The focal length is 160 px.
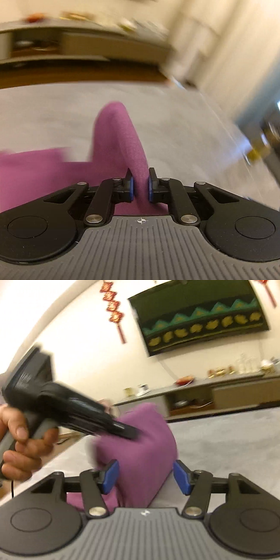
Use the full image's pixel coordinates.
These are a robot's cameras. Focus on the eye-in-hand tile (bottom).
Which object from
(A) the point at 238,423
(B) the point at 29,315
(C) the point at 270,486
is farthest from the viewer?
(B) the point at 29,315

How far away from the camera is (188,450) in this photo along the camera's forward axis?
388 mm

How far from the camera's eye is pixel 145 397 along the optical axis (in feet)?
5.763

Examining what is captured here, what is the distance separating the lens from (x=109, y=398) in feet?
8.015

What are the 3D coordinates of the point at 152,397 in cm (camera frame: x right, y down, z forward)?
(13.4, -23.7, 172.7)

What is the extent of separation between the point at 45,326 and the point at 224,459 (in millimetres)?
3434

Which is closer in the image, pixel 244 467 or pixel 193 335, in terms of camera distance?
pixel 244 467

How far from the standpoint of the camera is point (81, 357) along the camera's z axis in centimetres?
236.9

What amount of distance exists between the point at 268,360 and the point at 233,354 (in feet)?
1.428

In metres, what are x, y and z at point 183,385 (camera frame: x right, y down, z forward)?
(0.453, -0.365, 1.642)

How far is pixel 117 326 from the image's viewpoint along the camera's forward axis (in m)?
1.916

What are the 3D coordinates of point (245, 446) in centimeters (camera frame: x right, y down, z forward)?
(24.4, 5.8, 31.4)

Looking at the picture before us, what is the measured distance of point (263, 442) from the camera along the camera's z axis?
295 millimetres

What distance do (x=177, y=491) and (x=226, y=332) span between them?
1.715 m

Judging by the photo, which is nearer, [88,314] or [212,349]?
[212,349]

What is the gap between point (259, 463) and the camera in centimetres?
24.4

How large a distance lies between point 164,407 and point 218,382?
0.631 m

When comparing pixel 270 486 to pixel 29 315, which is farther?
pixel 29 315

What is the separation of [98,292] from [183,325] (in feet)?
4.599

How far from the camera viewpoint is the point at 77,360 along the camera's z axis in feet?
7.935

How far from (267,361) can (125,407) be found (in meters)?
1.761

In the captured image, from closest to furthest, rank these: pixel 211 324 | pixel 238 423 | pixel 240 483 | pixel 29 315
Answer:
pixel 240 483 → pixel 238 423 → pixel 211 324 → pixel 29 315

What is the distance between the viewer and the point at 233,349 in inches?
56.82
